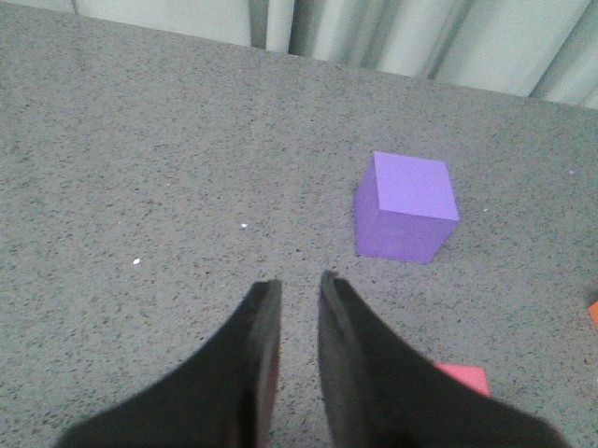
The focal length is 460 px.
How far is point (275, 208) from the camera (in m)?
0.390
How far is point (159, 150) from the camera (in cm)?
40.9
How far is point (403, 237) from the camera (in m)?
0.353
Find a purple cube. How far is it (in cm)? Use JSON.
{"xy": [405, 207], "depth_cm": 33.5}
